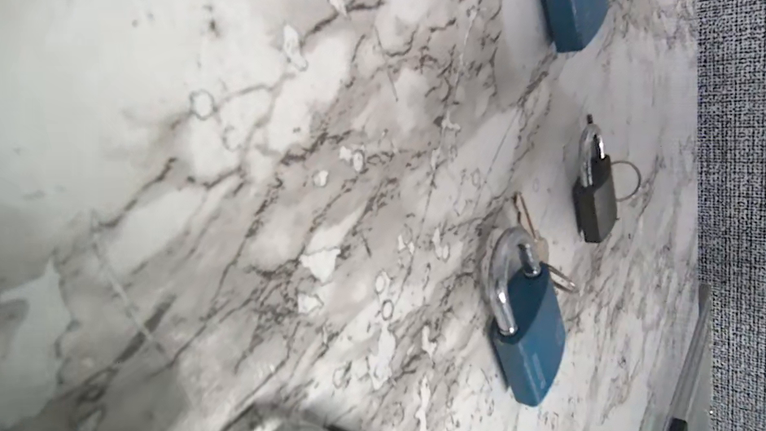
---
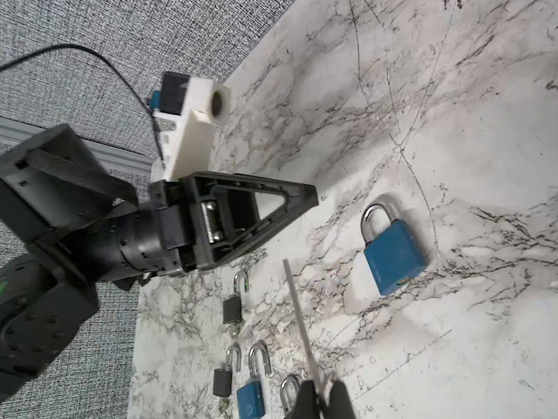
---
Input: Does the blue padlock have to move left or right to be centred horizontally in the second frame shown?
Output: Left
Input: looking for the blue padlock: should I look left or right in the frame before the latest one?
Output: Right
